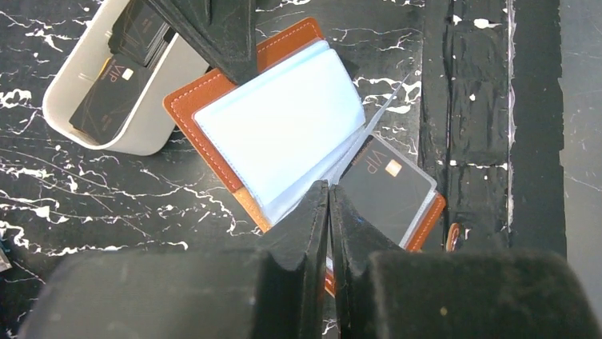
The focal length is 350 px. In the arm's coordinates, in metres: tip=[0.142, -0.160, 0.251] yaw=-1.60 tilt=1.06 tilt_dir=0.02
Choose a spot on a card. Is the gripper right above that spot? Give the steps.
Card: pixel (105, 109)
Spot straight below the gripper: (350, 205)
Offset right in the picture ≈ -0.249 m
Offset up in the picture ≈ 0.096 m
Picture right, in the arm's axes = (cos(yaw), sin(yaw)) = (cos(-1.60), sin(-1.60)) = (-0.029, -1.000)
Picture up, in the arm's axes = (-sin(yaw), cos(yaw)) = (1.000, -0.029)
Move = offset right × picture right + offset up × picture up = -0.249 × (-0.029, -1.000) + 0.096 × (1.000, -0.029) = (0.103, 0.246) m
Goal = tip + move = (0.142, -0.160) + (0.103, 0.246) = (0.245, 0.086) m
Length of the move = √(0.103² + 0.246²) = 0.267 m
Lined up (within 0.02 m)? 0.267 ≥ 0.02, so no
